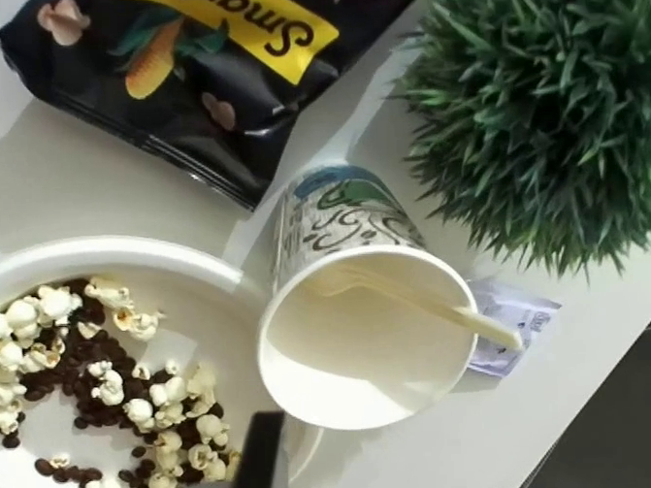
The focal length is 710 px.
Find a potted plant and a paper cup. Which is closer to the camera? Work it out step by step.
Potted plant: pixel (595, 124), depth ~ 22.7 cm
Paper cup: pixel (342, 385), depth ~ 31.0 cm
Depths: 22.7 < 31.0
Closer to the camera: potted plant
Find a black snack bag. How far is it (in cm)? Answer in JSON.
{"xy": [157, 104], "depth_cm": 29.9}
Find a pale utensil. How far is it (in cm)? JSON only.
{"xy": [488, 327], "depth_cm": 26.4}
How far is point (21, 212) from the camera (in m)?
0.342
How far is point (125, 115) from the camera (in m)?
0.296
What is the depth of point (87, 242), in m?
0.342
